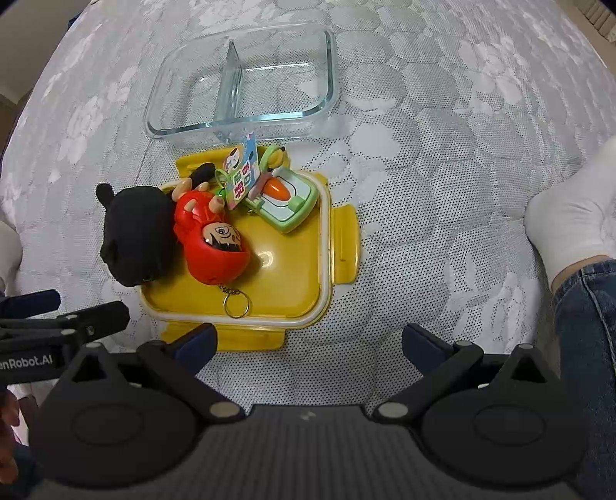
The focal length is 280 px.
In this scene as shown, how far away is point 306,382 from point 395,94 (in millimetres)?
302

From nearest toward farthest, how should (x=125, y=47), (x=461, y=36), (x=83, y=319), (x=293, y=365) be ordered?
(x=83, y=319) < (x=293, y=365) < (x=461, y=36) < (x=125, y=47)

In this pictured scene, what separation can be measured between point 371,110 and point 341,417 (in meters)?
0.286

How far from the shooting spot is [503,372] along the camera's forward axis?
0.206 ft

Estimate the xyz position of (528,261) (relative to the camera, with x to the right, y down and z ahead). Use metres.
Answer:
(0.225, 0.002, 0.231)

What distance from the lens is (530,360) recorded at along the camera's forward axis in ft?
0.217

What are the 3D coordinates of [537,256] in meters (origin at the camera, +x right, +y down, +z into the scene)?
(0.240, -0.003, 0.231)

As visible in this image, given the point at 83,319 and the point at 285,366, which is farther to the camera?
the point at 285,366

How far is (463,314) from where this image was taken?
0.229m

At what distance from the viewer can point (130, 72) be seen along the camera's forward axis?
302 millimetres

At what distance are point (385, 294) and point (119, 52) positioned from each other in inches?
21.96

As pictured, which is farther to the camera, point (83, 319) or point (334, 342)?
point (334, 342)

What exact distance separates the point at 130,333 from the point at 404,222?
29.0 centimetres

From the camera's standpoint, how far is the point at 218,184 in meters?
0.240

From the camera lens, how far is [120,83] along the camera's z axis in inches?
11.84

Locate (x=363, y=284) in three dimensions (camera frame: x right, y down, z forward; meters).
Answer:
(0.046, 0.022, 0.240)

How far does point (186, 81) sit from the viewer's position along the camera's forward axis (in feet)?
0.952

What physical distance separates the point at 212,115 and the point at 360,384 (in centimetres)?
31.2

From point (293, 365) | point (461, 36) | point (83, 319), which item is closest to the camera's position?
point (83, 319)

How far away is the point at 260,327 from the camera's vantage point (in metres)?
0.235

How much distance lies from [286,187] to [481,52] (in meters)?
0.349

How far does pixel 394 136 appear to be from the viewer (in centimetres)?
25.6
